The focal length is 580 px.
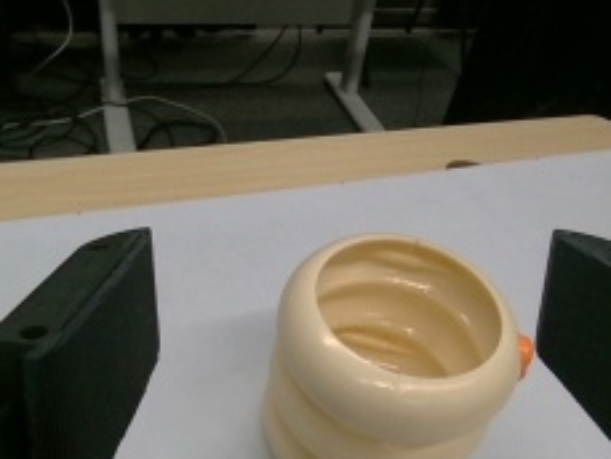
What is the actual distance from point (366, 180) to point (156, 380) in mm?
247

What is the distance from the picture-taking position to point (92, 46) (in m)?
1.965

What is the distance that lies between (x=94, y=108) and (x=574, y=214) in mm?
1499

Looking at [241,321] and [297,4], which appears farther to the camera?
[297,4]

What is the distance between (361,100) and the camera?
1951 millimetres

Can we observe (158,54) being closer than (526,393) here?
No

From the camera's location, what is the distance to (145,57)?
198.5 centimetres

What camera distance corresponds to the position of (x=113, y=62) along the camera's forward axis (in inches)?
63.34

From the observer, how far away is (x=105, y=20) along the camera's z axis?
60.00 inches

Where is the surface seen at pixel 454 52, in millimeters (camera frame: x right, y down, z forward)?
(616, -728, 2416)

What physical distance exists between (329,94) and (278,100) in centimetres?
19.1

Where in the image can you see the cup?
(393, 372)

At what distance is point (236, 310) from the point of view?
35.1cm

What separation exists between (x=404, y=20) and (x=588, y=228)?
216.4 cm

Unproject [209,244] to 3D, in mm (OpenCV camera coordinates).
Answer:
(-65, 10, 394)

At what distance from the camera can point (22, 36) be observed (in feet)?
5.922

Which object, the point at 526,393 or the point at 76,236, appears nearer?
the point at 526,393

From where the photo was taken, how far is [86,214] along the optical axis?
1.314 ft
